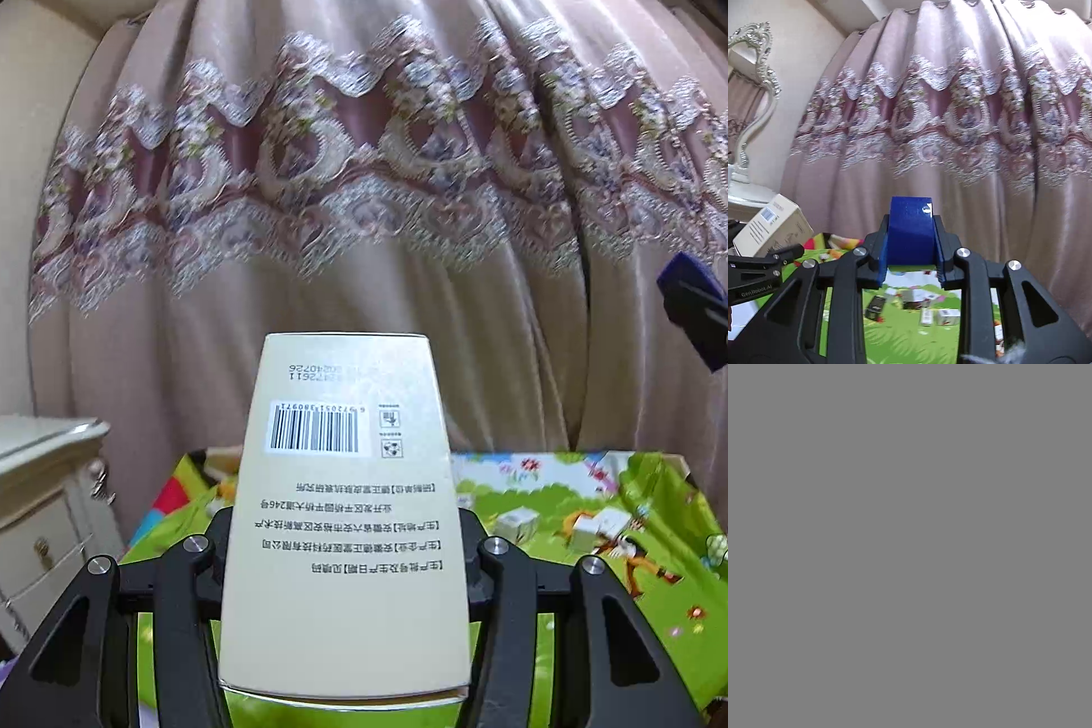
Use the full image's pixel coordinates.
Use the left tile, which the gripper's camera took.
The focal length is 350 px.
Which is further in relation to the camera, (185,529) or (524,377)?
(524,377)

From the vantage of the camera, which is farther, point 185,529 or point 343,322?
point 343,322

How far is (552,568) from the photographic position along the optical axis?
0.222ft

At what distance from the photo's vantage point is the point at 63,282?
0.596 metres

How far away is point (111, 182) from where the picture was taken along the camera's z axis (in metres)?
0.548

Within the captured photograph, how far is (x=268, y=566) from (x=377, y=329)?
60.6 centimetres

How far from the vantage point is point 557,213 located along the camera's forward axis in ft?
1.809

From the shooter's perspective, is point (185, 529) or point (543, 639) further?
point (185, 529)

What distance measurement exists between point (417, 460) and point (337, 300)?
58.7 cm

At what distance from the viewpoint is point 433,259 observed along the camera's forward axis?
2.056 ft

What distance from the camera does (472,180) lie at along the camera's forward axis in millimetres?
565

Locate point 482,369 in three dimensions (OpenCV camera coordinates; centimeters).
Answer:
(23.6, 0.9, 66.6)

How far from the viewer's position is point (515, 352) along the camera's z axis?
2.106ft

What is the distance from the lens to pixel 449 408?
0.699 metres

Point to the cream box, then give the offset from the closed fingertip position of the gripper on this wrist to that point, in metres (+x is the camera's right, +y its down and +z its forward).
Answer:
(345, 504), offset (0.004, -0.013, -0.057)

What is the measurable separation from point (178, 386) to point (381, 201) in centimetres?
55.8

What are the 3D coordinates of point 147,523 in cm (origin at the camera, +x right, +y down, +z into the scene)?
(-28.1, 20.3, 34.9)

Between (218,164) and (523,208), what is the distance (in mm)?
657

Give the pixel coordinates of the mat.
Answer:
[630,561]
